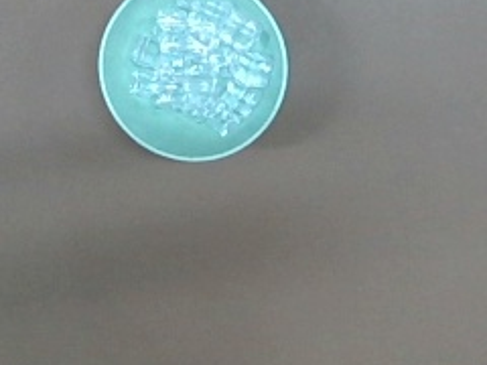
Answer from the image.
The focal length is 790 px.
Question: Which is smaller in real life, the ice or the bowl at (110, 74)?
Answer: the ice

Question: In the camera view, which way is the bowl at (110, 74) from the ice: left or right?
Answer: left

